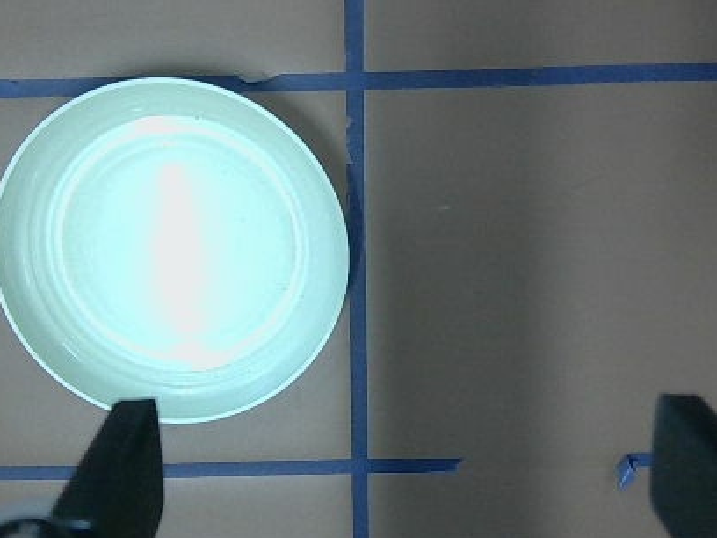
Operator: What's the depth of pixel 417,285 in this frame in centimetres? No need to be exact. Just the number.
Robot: 48
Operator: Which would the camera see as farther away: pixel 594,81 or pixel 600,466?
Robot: pixel 600,466
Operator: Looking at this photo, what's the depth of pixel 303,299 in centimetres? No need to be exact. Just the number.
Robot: 47
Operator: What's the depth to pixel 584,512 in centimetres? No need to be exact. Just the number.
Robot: 53
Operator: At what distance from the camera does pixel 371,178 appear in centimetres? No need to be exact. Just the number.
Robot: 46
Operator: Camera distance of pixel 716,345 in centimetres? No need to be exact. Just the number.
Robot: 50
